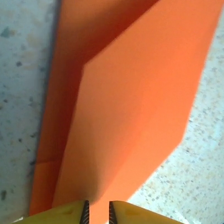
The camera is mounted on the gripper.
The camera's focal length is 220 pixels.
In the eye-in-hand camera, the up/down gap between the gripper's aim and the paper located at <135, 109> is four centimetres up.
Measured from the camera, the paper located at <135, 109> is nine centimetres away.
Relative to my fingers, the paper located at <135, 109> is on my right.
